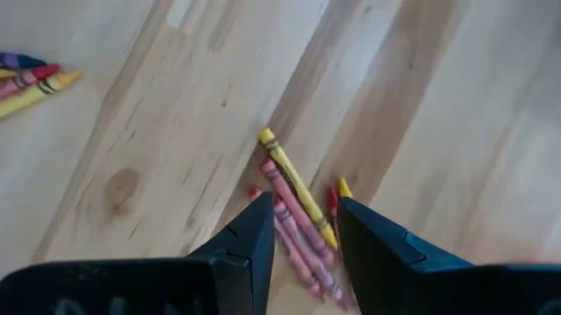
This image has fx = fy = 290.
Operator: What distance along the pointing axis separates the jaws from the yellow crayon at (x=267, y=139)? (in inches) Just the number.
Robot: 3.2
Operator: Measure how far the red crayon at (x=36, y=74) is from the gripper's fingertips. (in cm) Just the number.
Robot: 18.4
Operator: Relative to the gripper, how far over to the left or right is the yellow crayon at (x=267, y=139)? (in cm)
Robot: left 2.2
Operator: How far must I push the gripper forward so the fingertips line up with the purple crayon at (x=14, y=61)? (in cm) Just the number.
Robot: 8.0
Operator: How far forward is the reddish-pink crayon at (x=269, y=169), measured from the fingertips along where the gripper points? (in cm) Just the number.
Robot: 7.7
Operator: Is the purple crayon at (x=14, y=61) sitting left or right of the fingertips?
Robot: left
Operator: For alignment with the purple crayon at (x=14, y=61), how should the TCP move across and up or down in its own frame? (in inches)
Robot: left 6.7 / up 2.0
